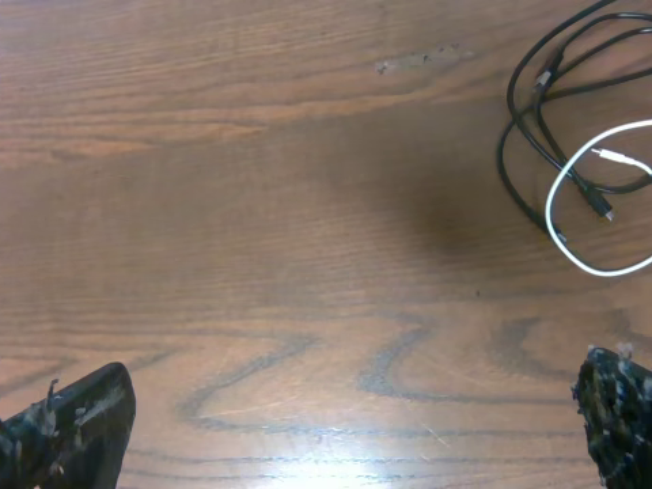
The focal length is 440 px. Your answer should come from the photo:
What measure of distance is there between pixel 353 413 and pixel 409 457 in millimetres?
46

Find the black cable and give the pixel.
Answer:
(501,159)

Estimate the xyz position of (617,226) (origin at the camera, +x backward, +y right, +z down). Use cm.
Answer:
(-30.6, 21.0, -1.3)

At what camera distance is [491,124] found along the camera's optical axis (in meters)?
0.34

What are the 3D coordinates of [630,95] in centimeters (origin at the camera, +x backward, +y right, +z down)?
(-32.9, 23.8, -11.6)

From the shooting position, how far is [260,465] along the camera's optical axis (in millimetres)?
309

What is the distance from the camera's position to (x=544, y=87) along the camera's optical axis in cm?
34.3

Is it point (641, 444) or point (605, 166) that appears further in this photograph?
point (605, 166)

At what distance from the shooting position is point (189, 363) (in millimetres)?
337

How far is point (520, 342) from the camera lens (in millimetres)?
298

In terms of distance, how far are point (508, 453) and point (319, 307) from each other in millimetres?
160

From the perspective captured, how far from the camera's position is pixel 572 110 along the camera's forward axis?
0.34m

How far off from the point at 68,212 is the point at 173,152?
0.347 feet

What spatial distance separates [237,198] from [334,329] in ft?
0.44

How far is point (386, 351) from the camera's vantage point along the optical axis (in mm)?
313

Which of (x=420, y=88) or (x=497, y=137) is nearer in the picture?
(x=497, y=137)

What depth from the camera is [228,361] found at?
1.089ft
